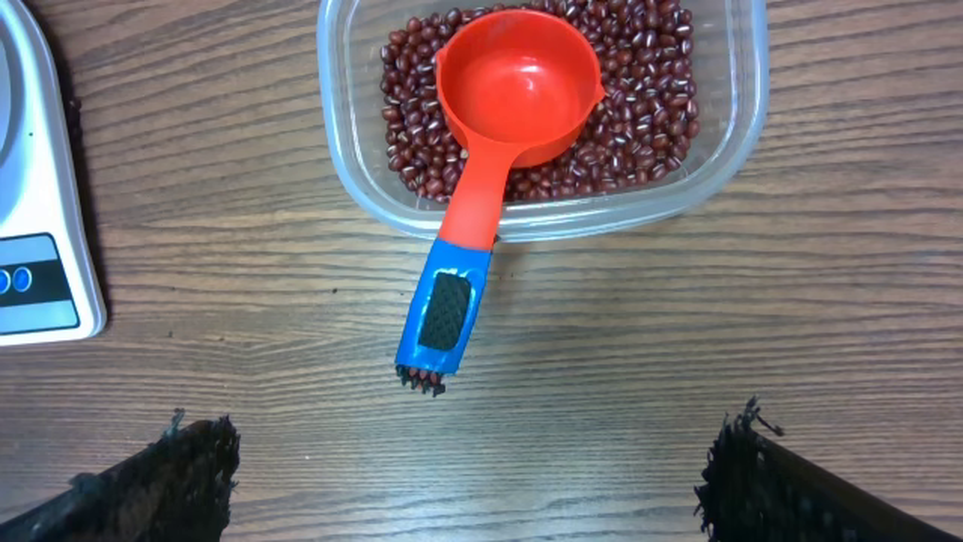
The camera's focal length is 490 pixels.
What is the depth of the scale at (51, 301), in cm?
27.6
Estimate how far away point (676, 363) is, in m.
0.247
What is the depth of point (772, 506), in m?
0.076
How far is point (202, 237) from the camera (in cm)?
27.7
